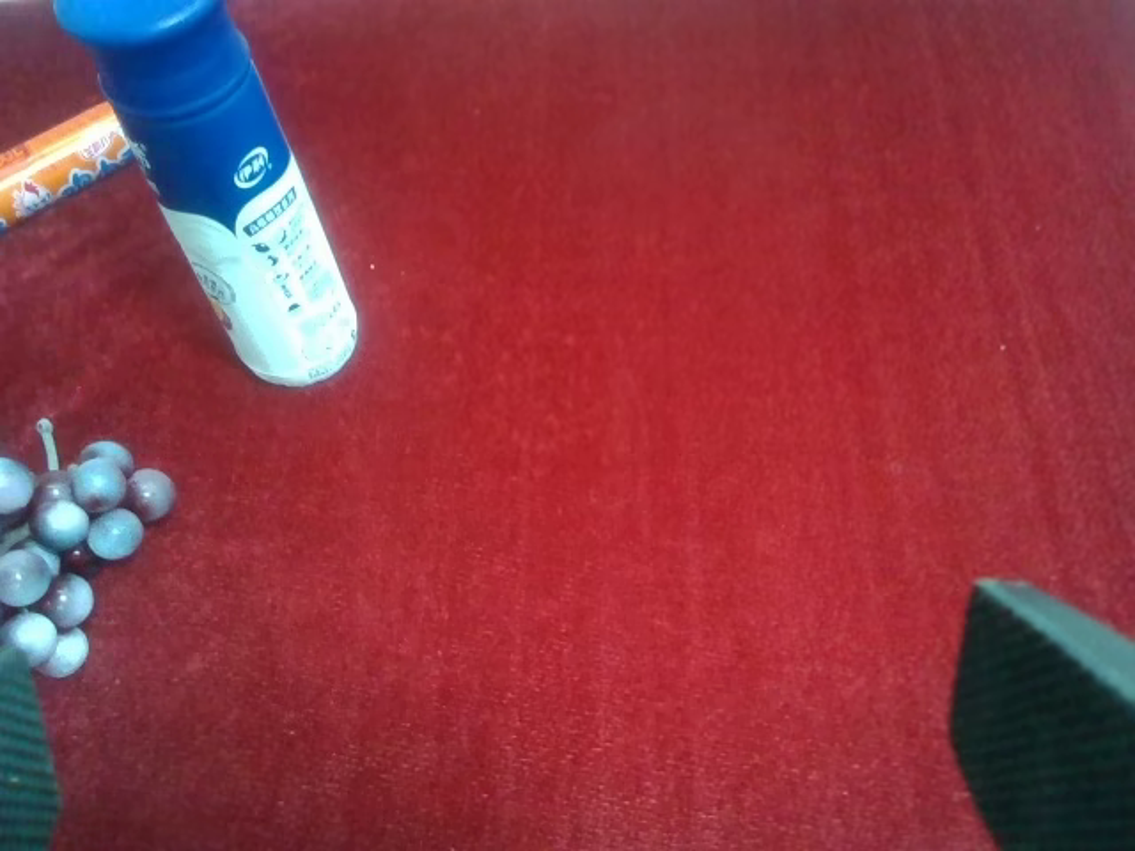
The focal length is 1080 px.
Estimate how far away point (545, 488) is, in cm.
42.3
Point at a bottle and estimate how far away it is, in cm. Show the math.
Position in the image: (240, 213)
Opposite edges: (159, 206), (286, 138)
Apparent span = √((286 − 159)² + (206 − 138)²) = 144 px
Real span ≈ 4.9 cm
Distance = focal length × real span / apparent span = 1080 × 4.9 / 144 = 36.8 cm
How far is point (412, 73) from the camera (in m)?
0.558
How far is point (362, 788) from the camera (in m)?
0.365
